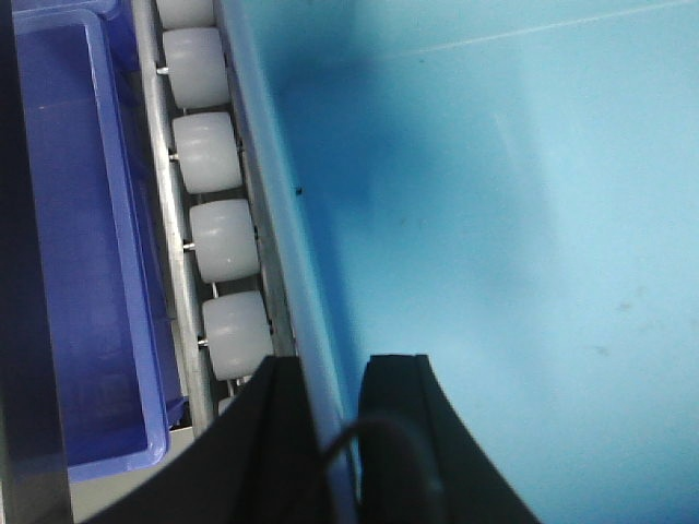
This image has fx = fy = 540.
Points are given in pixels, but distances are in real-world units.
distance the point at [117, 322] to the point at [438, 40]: 0.534 m
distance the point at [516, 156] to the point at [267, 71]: 0.104 m
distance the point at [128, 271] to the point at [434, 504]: 0.289 m
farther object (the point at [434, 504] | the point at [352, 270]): the point at [352, 270]
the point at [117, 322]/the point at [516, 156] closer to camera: the point at [516, 156]
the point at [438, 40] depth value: 0.216 m
